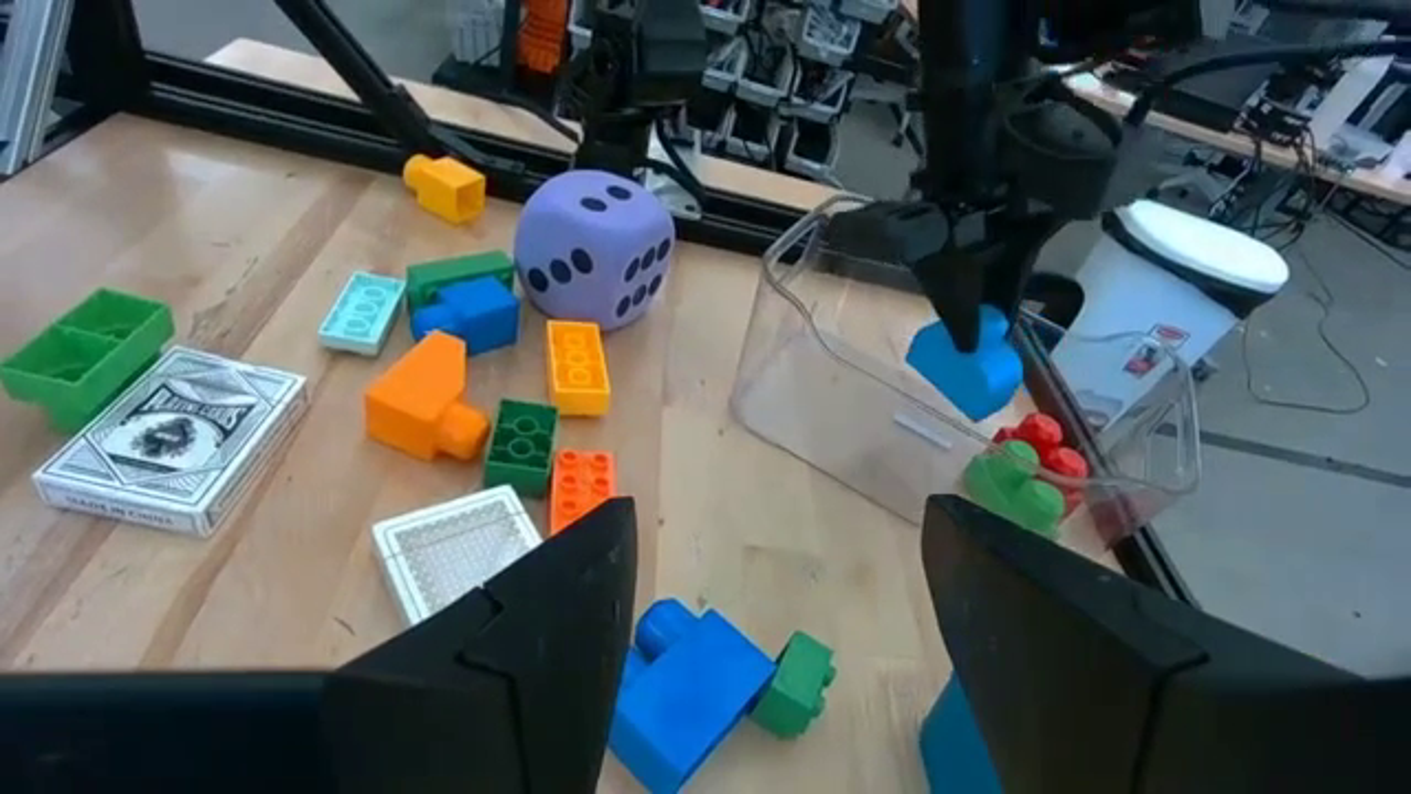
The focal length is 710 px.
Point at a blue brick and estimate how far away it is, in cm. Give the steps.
Pixel: (697, 671)
Edges: (615, 755), (728, 625)
Size in pixels = sqrt((728 - 615)^2 + (755 - 625)^2) = 172 px
Actual size ≈ 6.7 cm
Depth = focal length * actual size / size in pixels = 710 * 6.7 / 172 = 27.7 cm
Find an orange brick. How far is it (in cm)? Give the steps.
Pixel: (424, 422)
Edges: (405, 353), (435, 455)
Size in pixels = sqrt((435 - 405)^2 + (455 - 353)^2) = 106 px
Actual size ≈ 5.7 cm
Depth = focal length * actual size / size in pixels = 710 * 5.7 / 106 = 38.2 cm
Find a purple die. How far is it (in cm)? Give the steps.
Pixel: (596, 234)
Edges: (517, 229), (666, 266)
Size in pixels = sqrt((666 - 517)^2 + (266 - 229)^2) = 154 px
Actual size ≈ 10.0 cm
Depth = focal length * actual size / size in pixels = 710 * 10.0 / 154 = 46.1 cm
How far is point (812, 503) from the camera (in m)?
0.419
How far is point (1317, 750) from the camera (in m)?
0.044
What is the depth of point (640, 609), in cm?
33.7
